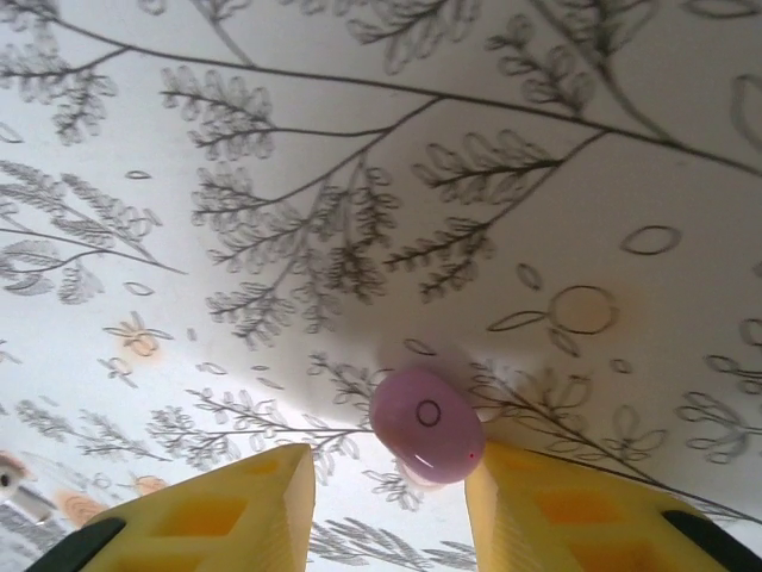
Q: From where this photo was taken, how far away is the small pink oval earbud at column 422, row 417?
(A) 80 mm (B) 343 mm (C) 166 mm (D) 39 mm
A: (A) 80 mm
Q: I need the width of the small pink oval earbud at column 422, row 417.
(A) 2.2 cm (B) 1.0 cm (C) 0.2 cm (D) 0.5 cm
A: (A) 2.2 cm
